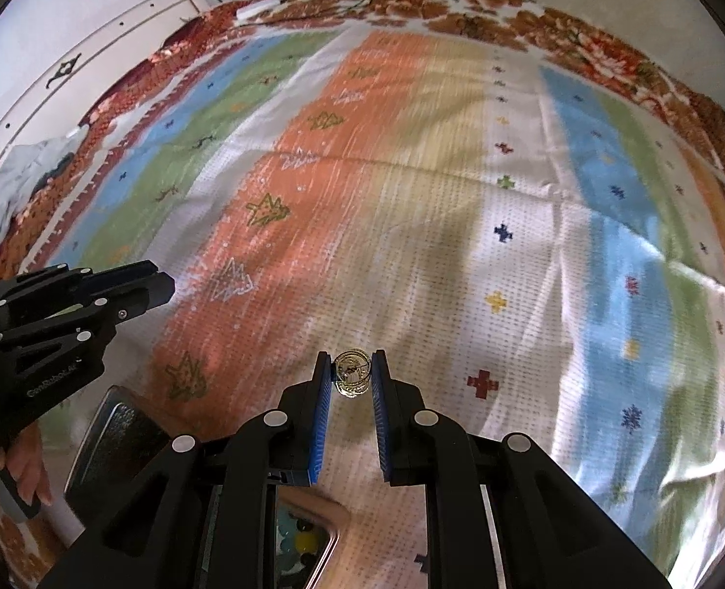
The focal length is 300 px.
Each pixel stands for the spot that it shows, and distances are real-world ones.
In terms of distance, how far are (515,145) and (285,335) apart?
285mm

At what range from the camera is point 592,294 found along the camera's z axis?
7.38 inches

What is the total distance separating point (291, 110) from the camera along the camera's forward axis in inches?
12.10

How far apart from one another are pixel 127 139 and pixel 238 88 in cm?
22.2

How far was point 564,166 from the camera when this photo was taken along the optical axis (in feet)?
0.788

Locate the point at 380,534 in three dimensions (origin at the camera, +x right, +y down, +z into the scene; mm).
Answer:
(11, 137, 131)

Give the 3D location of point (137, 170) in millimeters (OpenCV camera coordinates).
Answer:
(-305, -168, 297)

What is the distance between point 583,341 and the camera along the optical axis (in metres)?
0.175

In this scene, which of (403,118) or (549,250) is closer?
(549,250)

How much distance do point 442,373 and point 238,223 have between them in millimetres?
200

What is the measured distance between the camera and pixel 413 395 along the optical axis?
94 millimetres

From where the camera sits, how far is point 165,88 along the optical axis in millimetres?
418

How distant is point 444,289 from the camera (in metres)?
0.201

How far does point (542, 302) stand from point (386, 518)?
176 mm

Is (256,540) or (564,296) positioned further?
(564,296)

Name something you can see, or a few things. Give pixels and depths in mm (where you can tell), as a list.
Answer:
- round gold filigree earring (352, 375): 123 mm
- dark tray (118, 445): 119 mm
- white cabinet (113, 34)

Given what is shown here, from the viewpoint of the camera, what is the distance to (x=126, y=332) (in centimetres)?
19.6
